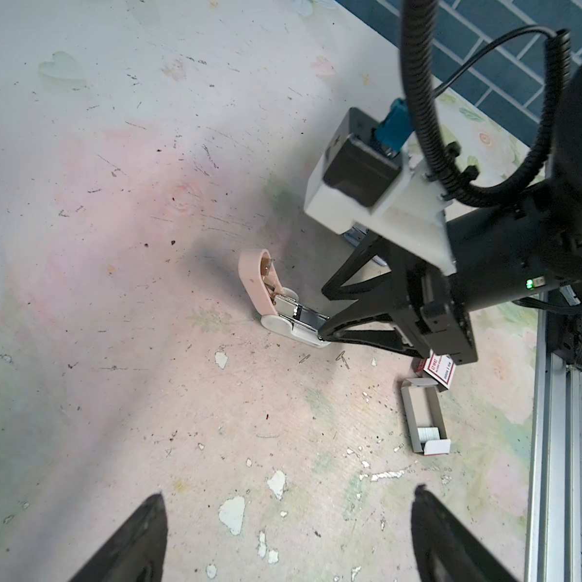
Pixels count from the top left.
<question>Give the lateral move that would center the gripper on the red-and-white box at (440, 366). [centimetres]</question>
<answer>14.5 centimetres to the right</answer>
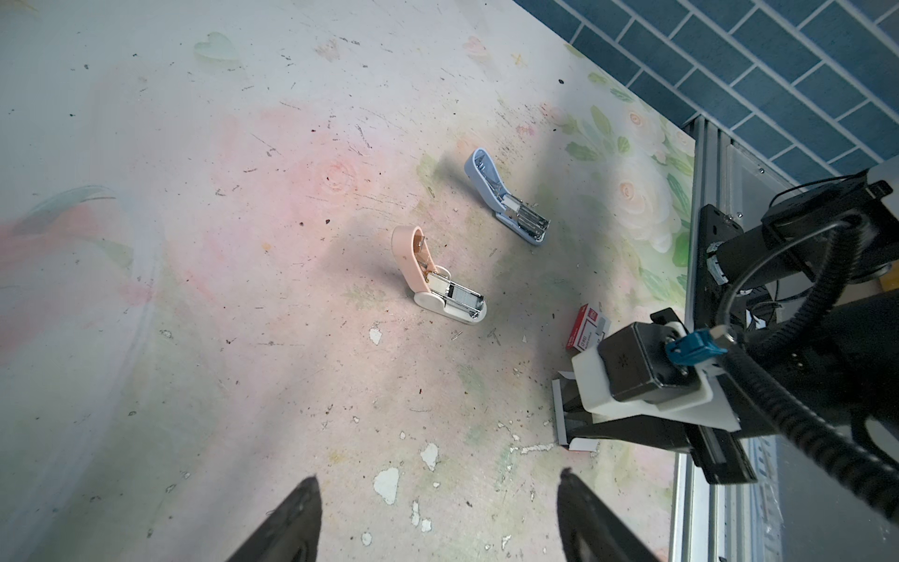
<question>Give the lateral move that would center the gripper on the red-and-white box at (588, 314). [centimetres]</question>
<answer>15.1 centimetres to the right</answer>
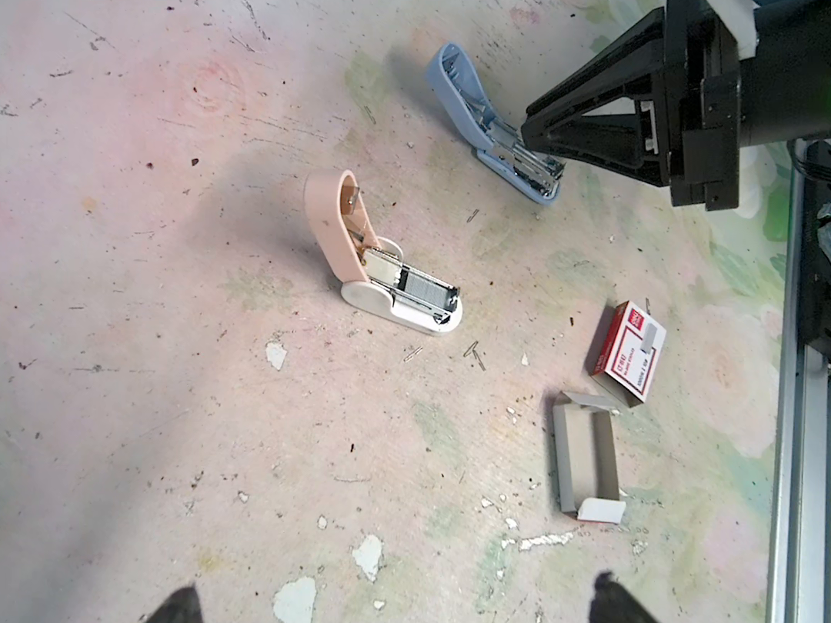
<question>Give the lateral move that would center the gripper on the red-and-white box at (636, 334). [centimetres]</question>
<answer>14.8 centimetres to the right</answer>
